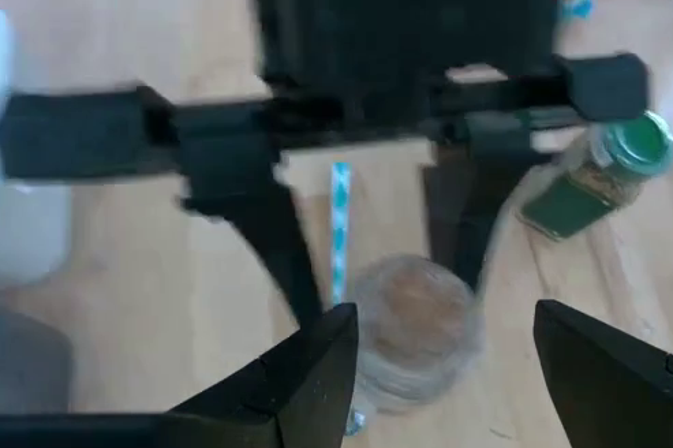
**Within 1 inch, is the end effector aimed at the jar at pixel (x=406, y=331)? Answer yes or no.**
Yes

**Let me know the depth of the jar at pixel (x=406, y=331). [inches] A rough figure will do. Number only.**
4

